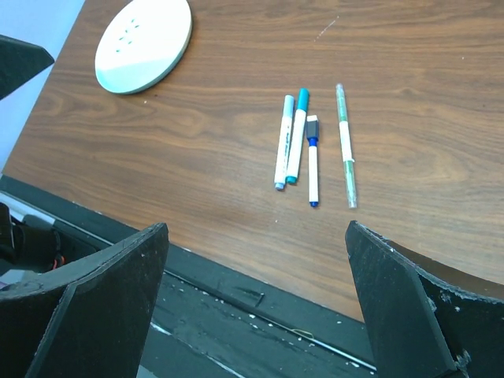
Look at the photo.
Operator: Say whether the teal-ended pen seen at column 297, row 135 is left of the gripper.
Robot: No
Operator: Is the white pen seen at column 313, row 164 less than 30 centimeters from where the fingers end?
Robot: Yes
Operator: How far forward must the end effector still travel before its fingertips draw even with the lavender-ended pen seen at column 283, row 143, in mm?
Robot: Approximately 209 millimeters.
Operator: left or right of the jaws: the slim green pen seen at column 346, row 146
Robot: I'm going with right.
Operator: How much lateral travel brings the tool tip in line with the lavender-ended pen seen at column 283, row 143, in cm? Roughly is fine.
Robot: About 3 centimeters right.
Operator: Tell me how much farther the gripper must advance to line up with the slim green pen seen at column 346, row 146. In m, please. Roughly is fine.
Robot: Around 0.18 meters to go.
